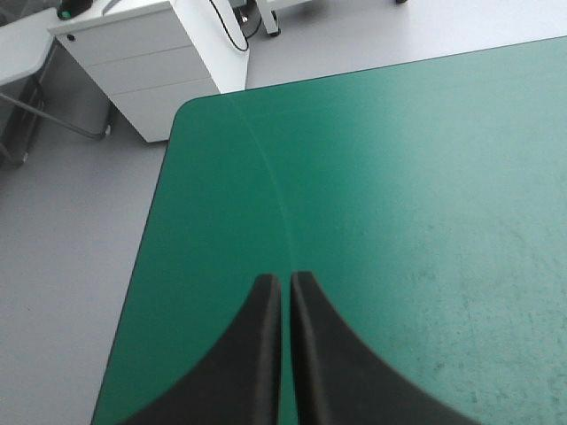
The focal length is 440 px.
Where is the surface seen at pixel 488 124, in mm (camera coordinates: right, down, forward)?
(213, -68, 452)

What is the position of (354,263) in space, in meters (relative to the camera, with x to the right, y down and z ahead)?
(0.071, 0.069, 0.415)

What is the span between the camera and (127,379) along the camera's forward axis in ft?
1.36

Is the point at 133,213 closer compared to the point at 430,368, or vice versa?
the point at 430,368

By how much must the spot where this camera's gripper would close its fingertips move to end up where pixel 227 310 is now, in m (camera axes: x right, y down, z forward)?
(-0.052, 0.084, 0.303)

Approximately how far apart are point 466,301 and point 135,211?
1.65m

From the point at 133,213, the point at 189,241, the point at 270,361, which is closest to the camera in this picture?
the point at 270,361

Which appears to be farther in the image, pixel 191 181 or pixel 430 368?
pixel 191 181

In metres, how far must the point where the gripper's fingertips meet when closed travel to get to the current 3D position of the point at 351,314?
0.29

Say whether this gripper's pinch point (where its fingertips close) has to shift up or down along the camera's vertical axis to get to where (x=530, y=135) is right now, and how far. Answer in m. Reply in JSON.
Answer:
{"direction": "up", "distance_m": 0.085}

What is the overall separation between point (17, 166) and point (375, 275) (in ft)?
7.39

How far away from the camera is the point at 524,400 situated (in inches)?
13.12

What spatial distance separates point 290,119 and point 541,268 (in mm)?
298

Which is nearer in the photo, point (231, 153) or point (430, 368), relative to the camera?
point (430, 368)

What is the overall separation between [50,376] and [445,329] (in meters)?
1.60

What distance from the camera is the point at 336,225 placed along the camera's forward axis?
43.9cm

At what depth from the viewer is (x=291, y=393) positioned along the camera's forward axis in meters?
0.37

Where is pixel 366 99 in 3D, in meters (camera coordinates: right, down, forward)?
(0.100, -0.106, 0.510)

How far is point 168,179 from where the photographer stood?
1.723 ft

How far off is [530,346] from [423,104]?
26.2 cm

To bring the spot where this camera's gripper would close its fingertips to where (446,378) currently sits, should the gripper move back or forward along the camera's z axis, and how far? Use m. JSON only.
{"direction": "forward", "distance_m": 0.233}

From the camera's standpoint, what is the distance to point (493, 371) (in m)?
0.35

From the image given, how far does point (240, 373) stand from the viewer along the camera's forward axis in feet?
0.24

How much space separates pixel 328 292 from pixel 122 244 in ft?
5.00

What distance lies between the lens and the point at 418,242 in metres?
0.41

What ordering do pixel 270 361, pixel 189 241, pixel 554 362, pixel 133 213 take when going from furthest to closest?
1. pixel 133 213
2. pixel 189 241
3. pixel 554 362
4. pixel 270 361

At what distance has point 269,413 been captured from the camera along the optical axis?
0.07m
